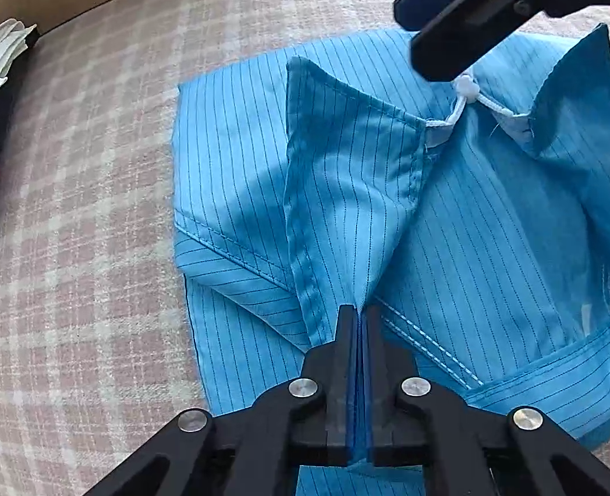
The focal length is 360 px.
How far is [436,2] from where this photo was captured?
11.8 centimetres

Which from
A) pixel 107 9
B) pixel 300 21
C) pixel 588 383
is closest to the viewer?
pixel 588 383

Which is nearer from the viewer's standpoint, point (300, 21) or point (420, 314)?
point (420, 314)

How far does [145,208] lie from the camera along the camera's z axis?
0.660 ft

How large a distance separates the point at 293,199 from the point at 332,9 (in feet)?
0.67

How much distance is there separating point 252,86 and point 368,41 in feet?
0.21

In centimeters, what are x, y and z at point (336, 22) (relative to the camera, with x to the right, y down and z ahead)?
(1.9, -17.3, 23.7)

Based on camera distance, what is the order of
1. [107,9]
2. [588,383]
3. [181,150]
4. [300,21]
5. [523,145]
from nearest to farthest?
[588,383], [523,145], [181,150], [300,21], [107,9]

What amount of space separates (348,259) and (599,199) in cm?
11.6

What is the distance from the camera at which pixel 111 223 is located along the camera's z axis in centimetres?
20.1

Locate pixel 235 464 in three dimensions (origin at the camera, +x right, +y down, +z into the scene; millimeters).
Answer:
(-14, 40, 57)

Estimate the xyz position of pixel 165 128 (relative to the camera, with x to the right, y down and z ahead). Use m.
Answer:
(-0.097, -0.077, 0.219)

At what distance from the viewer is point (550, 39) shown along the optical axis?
0.15 meters

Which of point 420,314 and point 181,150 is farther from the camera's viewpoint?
point 181,150

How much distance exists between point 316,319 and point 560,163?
125mm

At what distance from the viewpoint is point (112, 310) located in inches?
7.24

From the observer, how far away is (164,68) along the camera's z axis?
23.8 centimetres

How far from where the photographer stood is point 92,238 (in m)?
0.20

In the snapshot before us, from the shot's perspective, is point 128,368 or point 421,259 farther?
point 128,368

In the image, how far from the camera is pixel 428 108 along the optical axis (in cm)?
14.2

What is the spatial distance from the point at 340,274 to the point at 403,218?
0.102 feet

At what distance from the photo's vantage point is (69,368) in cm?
17.6

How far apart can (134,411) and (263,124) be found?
163 mm
